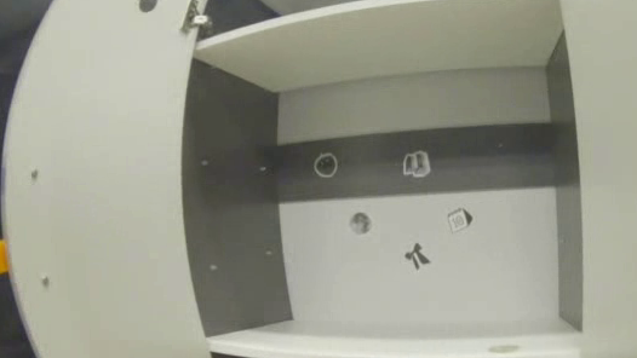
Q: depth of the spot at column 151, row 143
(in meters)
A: 0.262 meters.
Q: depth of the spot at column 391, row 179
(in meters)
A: 0.341 meters.
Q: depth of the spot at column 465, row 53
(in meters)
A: 0.284 meters.
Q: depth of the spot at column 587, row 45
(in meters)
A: 0.134 meters.
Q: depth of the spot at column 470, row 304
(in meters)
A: 0.305 meters.
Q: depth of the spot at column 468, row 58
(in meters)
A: 0.293 meters.
